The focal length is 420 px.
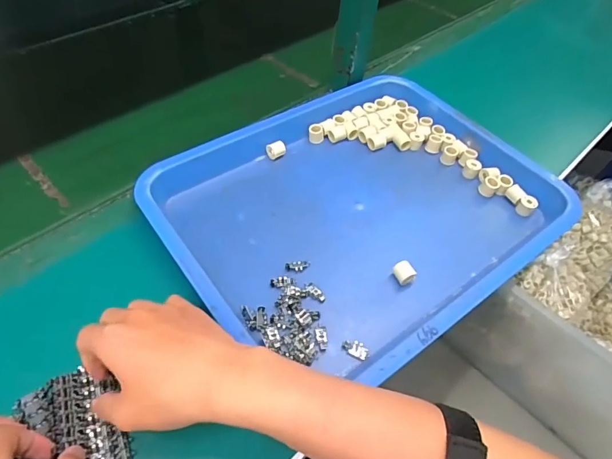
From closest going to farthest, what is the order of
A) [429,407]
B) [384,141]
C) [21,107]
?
[429,407]
[384,141]
[21,107]

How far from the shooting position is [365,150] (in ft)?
1.92

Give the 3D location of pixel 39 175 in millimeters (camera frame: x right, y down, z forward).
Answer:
(-331, -67, 528)

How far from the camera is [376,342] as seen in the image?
0.41 m

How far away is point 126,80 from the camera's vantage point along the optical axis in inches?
31.99

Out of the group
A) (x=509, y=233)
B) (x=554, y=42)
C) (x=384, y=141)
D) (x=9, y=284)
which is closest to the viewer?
(x=9, y=284)

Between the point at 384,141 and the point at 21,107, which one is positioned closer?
the point at 384,141

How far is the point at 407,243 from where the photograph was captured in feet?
1.61

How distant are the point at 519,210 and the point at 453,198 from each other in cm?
8.0

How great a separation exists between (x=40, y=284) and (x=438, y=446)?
412 millimetres

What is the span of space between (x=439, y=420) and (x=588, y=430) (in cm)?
92.5

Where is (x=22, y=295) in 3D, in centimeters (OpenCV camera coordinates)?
(-29.0, 6.7, 43.3)

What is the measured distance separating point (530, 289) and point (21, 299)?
0.95 m

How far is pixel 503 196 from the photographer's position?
0.55m

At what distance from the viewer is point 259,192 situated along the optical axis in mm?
528

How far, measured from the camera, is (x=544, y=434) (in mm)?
1049

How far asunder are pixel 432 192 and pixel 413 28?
1.842 ft

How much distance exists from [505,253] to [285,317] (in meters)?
0.26

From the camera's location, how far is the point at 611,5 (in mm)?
1046

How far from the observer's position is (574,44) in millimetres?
940

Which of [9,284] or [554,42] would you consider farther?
[554,42]

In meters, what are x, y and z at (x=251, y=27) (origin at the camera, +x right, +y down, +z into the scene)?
(-0.114, -0.427, 0.898)
